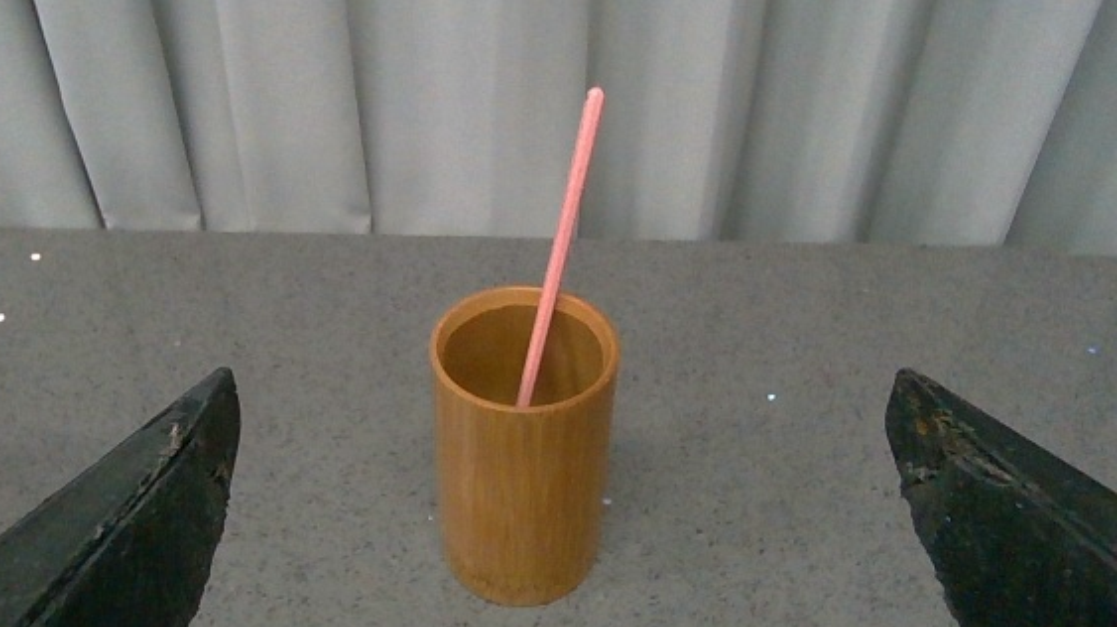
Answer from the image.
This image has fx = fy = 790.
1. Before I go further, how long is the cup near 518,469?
149 mm
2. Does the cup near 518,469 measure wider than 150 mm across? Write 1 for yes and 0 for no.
0
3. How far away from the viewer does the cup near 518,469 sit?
325 mm
